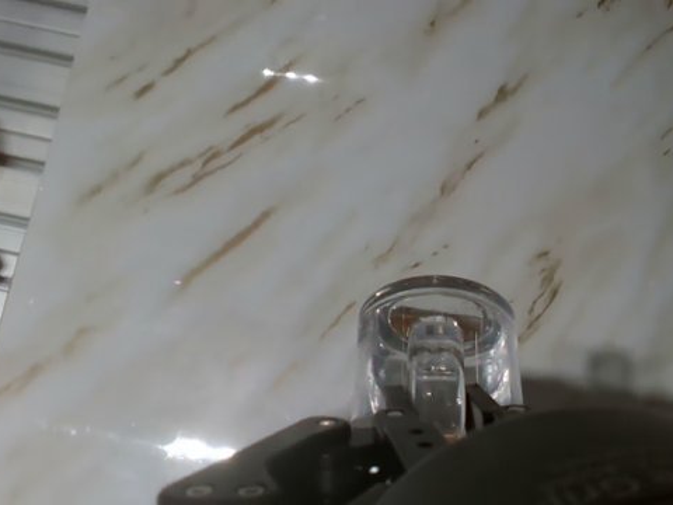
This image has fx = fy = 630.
how far away is point (140, 100) from the camera in this shot
Reply in plain English. -> Point (140, 100) appears at a camera distance of 48.8 cm.
Tell me how far it is between point (11, 365) and point (554, 387). Reply in plain English. -> From point (11, 365) to point (554, 387) it is 37.6 cm.
Range to point (554, 387)? Reply in plain English. -> Point (554, 387) is at a depth of 45.0 cm.
Point (504, 234) is how far from point (140, 100)? Reply in plain English. -> Going straight from point (140, 100) to point (504, 234) covers 29.6 cm.
Find the distance between point (18, 239) and the camera. Reply in plain English. -> Along the camera's viewing axis, point (18, 239) is 45.7 cm out.
Depth of point (83, 41) from the viewer? Reply in plain English. -> Relative to the camera, point (83, 41) sits at a depth of 50.0 cm.
Looking at this photo, what's the depth of point (504, 234)? Reply in plain English. -> The range from the camera to point (504, 234) is 47.8 cm.
